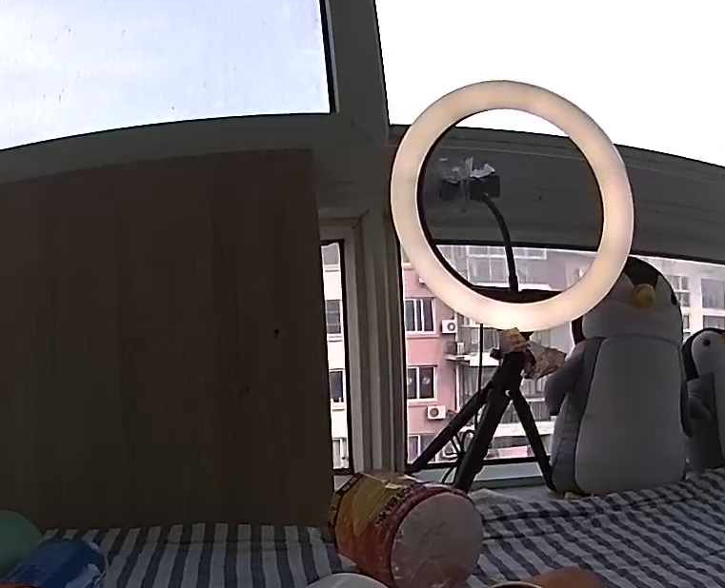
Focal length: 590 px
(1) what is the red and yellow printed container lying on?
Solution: it's lying on the striped cloth.
(2) Length of the straight line joining the printed noodle cup at (x=409, y=536) and the tripod at (x=508, y=373)?
Solution: 29.4 centimeters
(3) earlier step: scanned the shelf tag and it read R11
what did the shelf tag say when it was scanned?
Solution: it read R11
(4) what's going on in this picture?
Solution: a ring light on a tripod and plush penguins stand by a window, with a wooden board on the left and a printed container on a striped cloth in front.
(5) Along the viewing direction, how far away is the tripod at (x=508, y=373)?
Solution: 61.1 centimeters
(6) What is the depth value of the printed noodle cup at (x=409, y=536)?
Solution: 35.5 centimeters
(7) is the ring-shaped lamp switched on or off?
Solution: on, it's glowing
